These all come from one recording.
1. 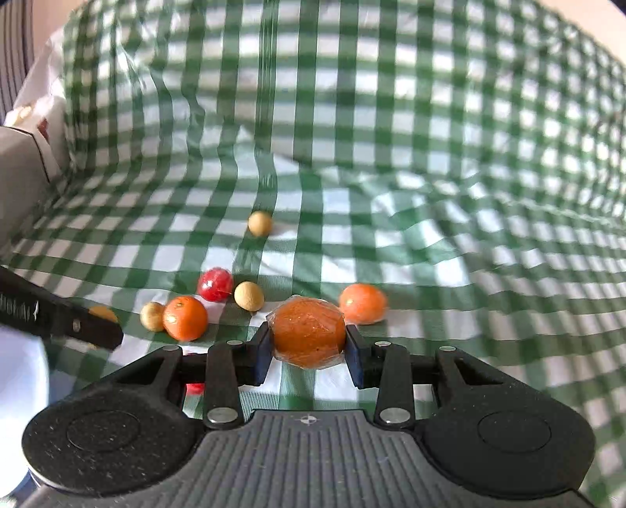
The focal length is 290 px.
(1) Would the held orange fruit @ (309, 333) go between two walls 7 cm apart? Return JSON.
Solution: {"answer": true}
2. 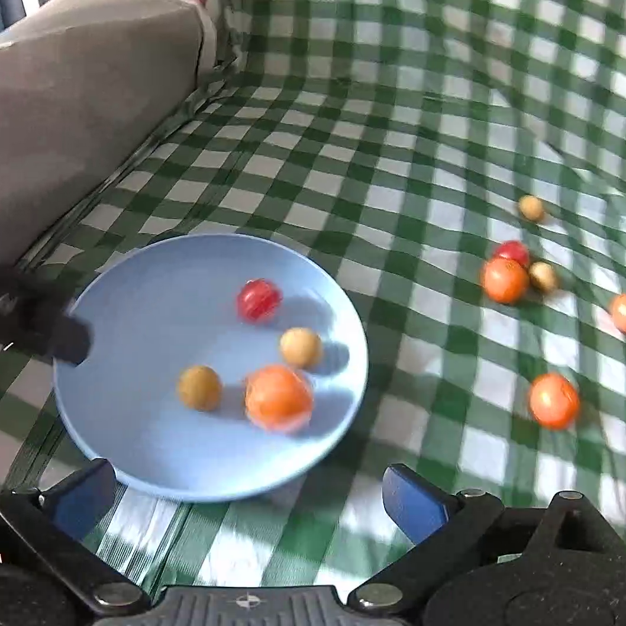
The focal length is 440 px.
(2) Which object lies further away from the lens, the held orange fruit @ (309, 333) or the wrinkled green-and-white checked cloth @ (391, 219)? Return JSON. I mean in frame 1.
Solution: {"answer": "wrinkled green-and-white checked cloth"}
